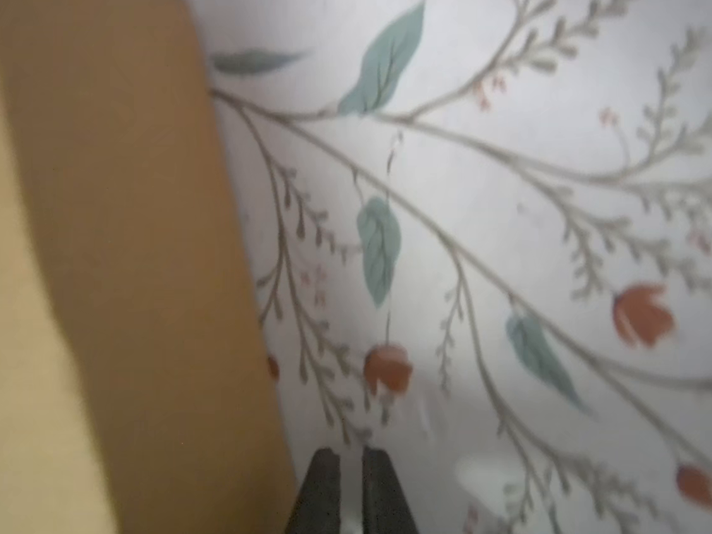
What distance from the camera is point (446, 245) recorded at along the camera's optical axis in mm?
96

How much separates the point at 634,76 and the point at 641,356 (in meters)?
0.05

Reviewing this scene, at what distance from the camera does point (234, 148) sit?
0.11 m

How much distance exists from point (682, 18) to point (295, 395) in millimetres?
113

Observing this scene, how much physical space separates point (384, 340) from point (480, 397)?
0.95 inches

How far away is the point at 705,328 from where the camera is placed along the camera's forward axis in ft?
0.27

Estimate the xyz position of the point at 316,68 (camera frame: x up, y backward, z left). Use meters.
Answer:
(0.046, -0.102, 0.010)

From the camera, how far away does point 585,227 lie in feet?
0.29

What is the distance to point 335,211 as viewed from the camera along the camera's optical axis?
0.10m

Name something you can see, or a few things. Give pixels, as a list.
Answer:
- box wall (117, 257)

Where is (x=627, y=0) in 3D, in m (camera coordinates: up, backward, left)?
(0.050, -0.083, -0.055)

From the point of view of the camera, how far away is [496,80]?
0.297 feet

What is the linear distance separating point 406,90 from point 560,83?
33 mm

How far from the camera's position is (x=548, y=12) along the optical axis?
8.7 centimetres

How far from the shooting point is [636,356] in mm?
87
